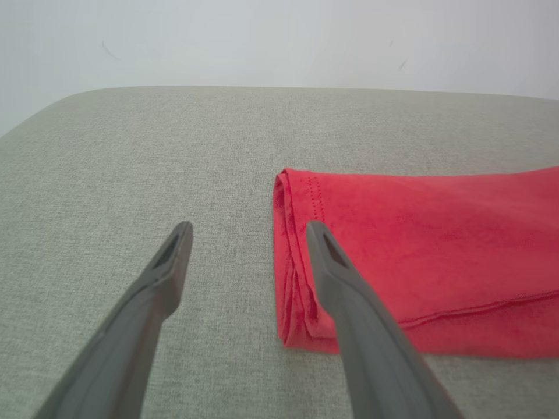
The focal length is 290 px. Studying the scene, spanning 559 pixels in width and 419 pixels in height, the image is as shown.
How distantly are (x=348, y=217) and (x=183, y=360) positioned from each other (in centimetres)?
12.7

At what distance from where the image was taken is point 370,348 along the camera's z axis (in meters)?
0.069

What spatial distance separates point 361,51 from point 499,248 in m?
0.517

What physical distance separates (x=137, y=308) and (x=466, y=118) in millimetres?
394

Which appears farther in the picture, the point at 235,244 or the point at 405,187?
the point at 405,187

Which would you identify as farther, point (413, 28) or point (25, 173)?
point (413, 28)

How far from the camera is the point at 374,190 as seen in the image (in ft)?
0.652

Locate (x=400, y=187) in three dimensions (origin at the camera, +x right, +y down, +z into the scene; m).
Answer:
(0.083, -0.015, 0.204)

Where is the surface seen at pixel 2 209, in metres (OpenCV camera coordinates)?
(-0.216, -0.001, 0.193)

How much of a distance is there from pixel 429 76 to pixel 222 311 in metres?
0.655

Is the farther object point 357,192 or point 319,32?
point 319,32

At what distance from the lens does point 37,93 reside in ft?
1.867

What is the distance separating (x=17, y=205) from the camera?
0.195 meters

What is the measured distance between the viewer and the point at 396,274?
6.56 inches

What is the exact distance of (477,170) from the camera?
0.259 metres

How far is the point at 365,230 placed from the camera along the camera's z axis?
0.600 ft

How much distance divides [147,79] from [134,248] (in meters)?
0.542

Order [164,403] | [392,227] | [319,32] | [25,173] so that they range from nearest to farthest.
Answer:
[164,403]
[392,227]
[25,173]
[319,32]

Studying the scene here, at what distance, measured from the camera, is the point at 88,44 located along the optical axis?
53.0cm

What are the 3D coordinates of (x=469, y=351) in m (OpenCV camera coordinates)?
(0.097, 0.072, 0.148)

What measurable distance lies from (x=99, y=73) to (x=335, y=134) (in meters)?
0.558

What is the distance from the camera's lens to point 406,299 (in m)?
0.155

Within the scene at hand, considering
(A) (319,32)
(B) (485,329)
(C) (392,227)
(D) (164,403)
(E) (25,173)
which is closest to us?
(D) (164,403)
